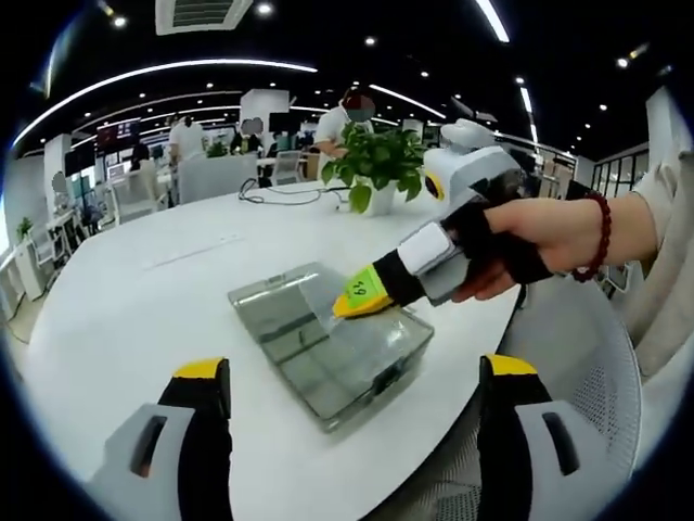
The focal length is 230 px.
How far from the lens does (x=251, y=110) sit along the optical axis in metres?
4.240

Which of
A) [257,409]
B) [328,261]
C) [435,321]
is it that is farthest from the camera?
[328,261]

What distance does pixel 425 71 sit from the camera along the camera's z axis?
11.001 feet

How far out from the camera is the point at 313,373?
23.0cm

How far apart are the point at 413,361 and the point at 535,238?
184mm

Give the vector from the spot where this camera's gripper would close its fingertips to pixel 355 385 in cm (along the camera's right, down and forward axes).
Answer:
(-0.1, 7.7, 10.5)

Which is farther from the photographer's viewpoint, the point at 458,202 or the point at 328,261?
the point at 328,261

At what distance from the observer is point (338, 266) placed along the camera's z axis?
1.457 ft

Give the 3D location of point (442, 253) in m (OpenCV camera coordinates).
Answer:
(0.052, -0.004, 0.124)

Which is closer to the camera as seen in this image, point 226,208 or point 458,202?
point 458,202

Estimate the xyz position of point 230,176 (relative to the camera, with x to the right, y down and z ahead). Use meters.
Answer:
(-0.663, -0.452, 1.058)

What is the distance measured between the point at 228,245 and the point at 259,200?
451 mm

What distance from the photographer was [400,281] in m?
0.140

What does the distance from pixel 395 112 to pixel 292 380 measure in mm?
6176

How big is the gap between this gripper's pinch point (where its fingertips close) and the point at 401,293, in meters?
0.054

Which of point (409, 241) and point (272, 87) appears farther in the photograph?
point (272, 87)

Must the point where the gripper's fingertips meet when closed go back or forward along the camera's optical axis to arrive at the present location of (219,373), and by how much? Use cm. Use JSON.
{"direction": "back", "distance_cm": 3.9}

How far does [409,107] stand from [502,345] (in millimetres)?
6194

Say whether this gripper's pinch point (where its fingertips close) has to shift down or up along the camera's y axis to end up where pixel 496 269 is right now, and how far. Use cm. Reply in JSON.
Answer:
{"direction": "up", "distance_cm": 5.1}

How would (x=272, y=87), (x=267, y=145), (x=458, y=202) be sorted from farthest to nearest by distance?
(x=272, y=87) > (x=267, y=145) > (x=458, y=202)

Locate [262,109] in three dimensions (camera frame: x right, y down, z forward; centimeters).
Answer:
(-216.1, -363.1, 434.3)

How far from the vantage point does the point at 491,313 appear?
33.6 cm

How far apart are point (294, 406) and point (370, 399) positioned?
0.077 m

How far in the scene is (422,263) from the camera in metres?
0.129

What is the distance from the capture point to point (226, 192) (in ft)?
3.486

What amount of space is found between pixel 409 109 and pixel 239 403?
634.2 cm

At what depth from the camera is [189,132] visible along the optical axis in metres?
1.545
